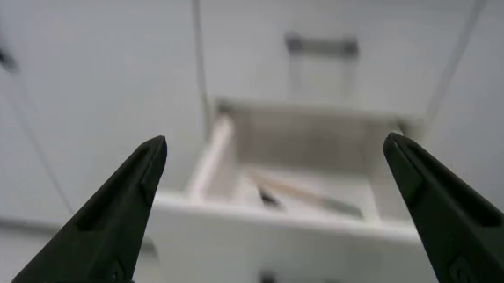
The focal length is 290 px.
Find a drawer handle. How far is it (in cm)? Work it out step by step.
Location: (325, 47)
Endpoints: (285, 43), (357, 46)
Span in the image = sqrt((357 - 285)^2 + (46 - 43)^2) = 72 px
Real span: about 10.5 cm
Distance = focal length * real span / span in the image = 290 * 10.5 / 72 = 42.3 cm
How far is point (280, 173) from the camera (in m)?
0.619
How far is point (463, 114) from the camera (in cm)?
45.3
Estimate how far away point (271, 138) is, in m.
0.707
